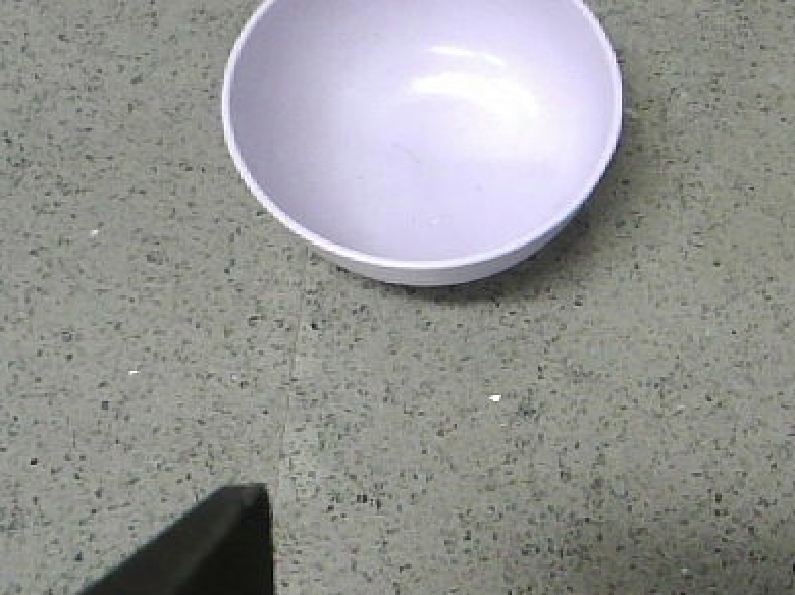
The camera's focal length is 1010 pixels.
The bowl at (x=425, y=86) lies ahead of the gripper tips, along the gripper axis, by 296 millimeters.
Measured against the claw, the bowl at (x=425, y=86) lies left.
